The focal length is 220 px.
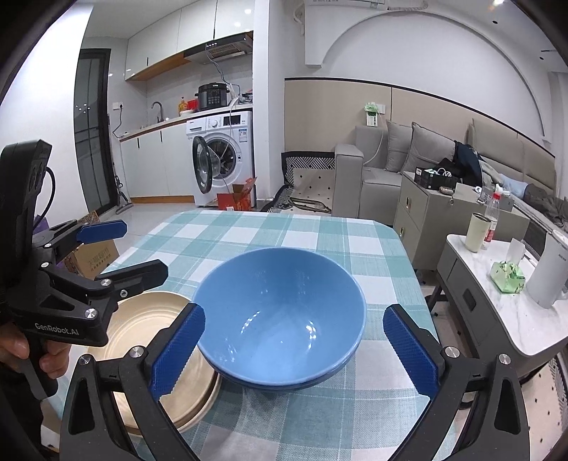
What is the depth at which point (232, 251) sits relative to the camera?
1.527ft

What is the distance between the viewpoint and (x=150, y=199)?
84.69 inches

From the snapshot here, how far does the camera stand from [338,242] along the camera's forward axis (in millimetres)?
497

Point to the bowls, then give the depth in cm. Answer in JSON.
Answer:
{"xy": [280, 319], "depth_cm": 27.2}

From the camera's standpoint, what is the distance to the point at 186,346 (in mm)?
83

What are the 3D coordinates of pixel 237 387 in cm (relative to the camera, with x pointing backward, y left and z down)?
(-21.0, 6.7, 16.7)

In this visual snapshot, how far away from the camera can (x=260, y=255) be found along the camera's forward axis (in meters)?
0.264

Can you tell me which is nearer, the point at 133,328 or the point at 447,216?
the point at 133,328

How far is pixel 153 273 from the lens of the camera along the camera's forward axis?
0.123 metres

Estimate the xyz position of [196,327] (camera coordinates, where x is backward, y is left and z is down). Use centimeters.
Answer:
(-9.5, 4.9, 4.1)

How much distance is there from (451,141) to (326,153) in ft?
3.988

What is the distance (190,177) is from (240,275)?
2018mm

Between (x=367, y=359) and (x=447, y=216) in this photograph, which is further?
(x=447, y=216)

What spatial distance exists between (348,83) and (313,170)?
0.991 meters

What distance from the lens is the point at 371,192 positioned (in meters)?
1.379

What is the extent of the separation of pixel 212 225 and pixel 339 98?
6.146 ft

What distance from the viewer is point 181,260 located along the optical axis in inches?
17.08

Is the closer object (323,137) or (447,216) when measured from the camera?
(447,216)
